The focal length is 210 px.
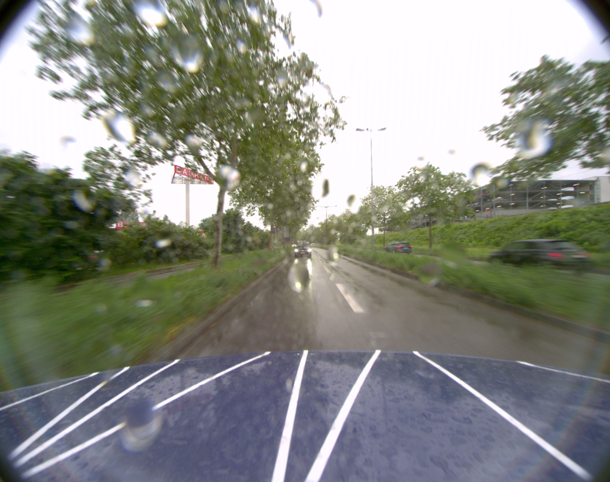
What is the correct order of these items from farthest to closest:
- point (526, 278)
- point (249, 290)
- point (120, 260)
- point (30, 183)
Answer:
point (120, 260) > point (30, 183) > point (249, 290) > point (526, 278)

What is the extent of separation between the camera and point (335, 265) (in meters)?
14.8

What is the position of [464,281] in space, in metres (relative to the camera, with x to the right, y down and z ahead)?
(4.32, 1.02, 5.83)

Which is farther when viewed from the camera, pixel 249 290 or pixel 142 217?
pixel 142 217

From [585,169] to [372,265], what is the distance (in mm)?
11366

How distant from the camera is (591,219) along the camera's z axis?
2268cm

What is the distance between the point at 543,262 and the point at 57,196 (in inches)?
775

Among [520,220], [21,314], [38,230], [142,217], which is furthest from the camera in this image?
[520,220]

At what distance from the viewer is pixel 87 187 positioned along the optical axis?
27.0ft

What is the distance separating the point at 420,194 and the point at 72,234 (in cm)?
2937

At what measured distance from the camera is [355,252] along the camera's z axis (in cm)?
1979

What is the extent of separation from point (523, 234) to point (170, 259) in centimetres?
4069

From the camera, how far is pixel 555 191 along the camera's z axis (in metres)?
74.1

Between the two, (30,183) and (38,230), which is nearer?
(30,183)

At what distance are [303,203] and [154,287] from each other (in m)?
16.4

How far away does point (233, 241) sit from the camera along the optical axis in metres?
30.5

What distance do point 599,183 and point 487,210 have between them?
36.5 m

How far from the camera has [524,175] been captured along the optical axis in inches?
457

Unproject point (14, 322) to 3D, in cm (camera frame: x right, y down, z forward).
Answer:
(-440, 118, 323)

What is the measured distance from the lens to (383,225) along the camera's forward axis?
42160 millimetres

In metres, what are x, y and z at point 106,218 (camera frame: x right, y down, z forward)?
(-10.85, -1.33, 11.66)

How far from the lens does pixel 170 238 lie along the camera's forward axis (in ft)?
51.3
